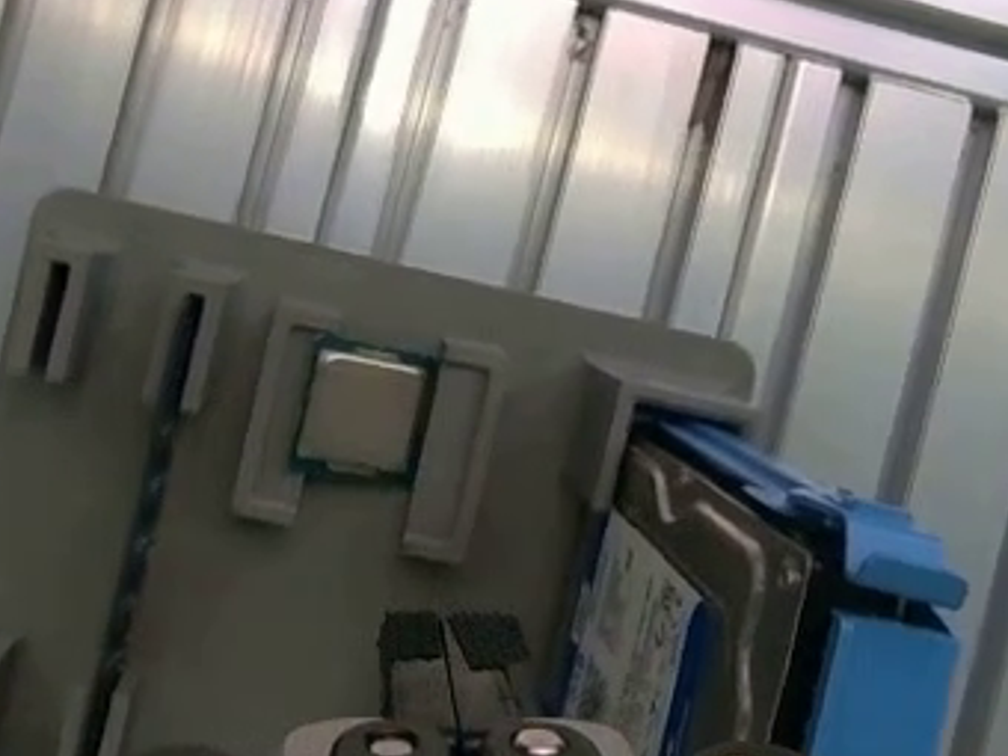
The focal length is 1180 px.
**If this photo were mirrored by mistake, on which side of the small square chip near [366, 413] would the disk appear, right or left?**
left

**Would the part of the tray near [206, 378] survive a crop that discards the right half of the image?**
yes

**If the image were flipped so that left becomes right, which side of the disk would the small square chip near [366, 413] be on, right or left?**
right

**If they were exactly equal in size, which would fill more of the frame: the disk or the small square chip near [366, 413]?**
the disk

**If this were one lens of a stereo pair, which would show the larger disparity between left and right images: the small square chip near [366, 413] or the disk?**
the disk

